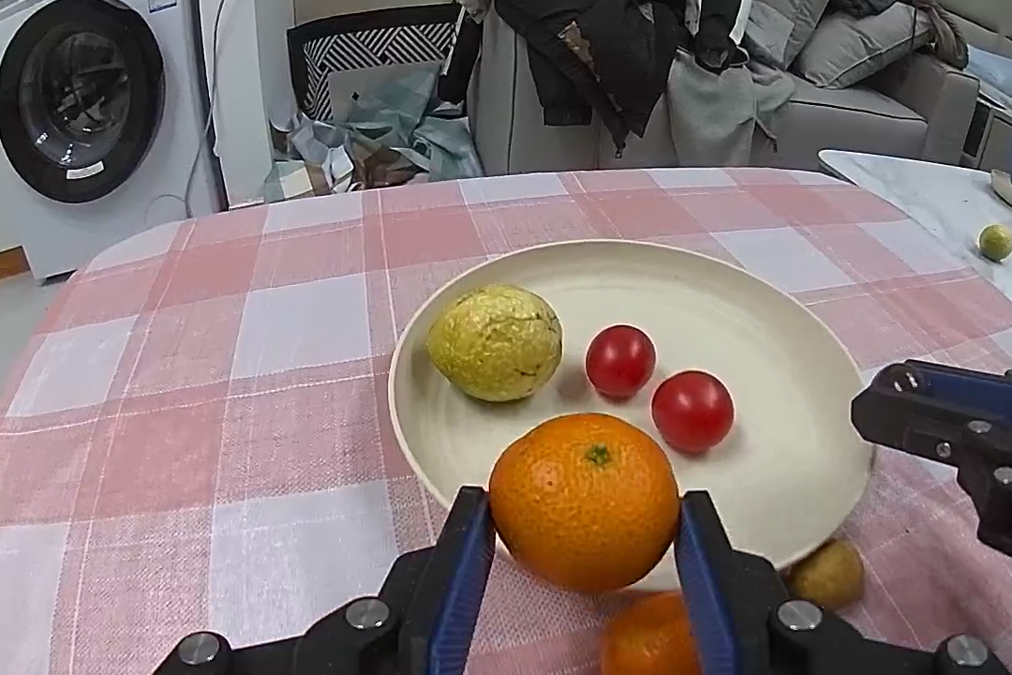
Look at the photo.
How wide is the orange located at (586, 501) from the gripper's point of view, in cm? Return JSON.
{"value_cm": 3.9}
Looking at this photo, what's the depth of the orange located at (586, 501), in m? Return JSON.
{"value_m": 0.112}
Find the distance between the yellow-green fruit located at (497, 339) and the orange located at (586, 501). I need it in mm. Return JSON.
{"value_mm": 154}
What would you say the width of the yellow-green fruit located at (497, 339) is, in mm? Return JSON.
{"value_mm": 57}
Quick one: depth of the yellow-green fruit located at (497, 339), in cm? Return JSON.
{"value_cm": 25.6}
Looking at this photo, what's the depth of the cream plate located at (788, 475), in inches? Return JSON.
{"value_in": 10.3}
